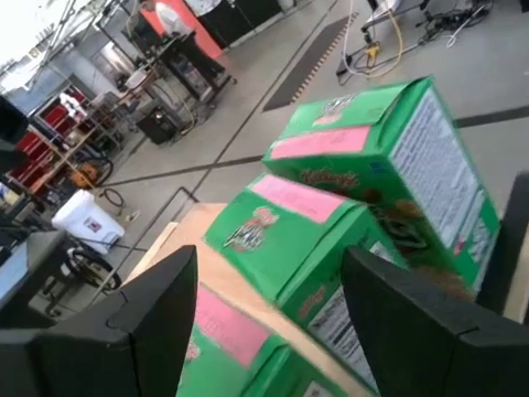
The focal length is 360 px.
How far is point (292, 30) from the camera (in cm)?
469.7
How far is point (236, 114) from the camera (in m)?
3.780
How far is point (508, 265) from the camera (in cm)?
16.0
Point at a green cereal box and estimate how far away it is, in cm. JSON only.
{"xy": [368, 145], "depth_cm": 13.0}
